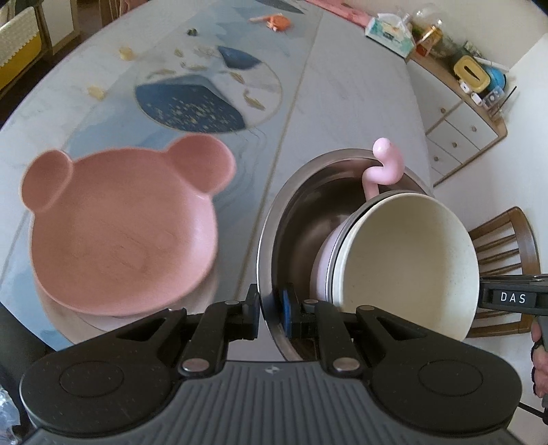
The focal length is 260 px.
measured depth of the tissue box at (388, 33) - 59.5cm.
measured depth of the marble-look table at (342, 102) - 43.7cm.
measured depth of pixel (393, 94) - 52.2cm.
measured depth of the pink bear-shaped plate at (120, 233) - 22.8cm.
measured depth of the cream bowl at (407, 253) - 15.9cm.
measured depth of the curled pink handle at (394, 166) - 15.9cm.
